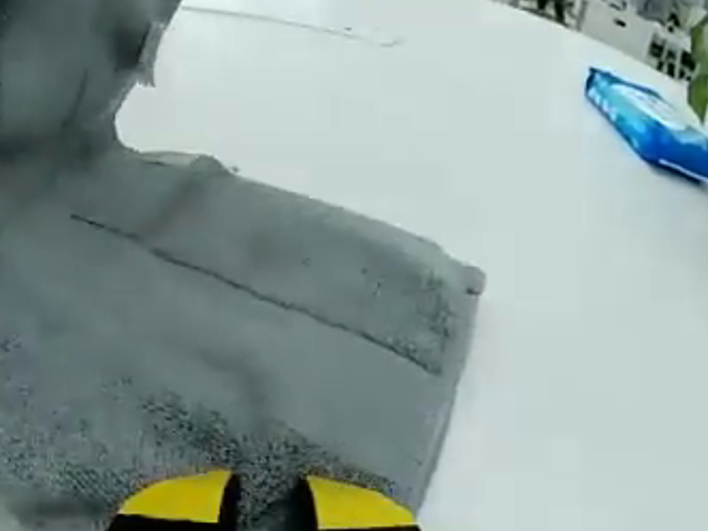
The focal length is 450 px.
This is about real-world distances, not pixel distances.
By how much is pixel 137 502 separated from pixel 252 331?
0.253ft

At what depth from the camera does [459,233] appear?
229 mm

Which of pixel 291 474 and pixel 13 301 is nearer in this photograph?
pixel 291 474

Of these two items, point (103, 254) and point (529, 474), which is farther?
point (103, 254)

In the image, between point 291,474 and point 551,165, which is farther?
point 551,165

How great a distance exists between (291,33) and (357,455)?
0.458 m

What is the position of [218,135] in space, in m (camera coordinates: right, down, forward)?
(-0.083, -0.082, 0.265)

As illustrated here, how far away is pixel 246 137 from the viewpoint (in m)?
0.267

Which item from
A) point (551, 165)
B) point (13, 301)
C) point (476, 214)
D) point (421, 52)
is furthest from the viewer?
point (421, 52)

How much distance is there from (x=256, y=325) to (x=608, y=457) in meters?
0.150

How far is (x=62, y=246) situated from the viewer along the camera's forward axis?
0.162m

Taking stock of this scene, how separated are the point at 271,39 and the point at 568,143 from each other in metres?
0.308

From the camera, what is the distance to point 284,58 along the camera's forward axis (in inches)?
14.95

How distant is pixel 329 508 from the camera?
8.8cm

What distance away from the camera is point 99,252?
0.541 ft

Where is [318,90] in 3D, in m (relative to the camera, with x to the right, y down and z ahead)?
(-0.024, -0.137, 0.334)

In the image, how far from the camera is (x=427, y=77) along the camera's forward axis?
0.392 meters

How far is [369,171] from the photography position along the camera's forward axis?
0.844 feet

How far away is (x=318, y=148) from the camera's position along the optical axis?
26.8 centimetres

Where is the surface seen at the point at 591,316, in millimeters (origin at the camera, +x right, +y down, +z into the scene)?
(121, 25, 203)

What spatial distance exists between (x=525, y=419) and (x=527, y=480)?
2.5 cm

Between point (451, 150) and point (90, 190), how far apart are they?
223 mm

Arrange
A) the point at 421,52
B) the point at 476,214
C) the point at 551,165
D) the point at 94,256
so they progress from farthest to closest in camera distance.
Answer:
the point at 421,52
the point at 551,165
the point at 476,214
the point at 94,256
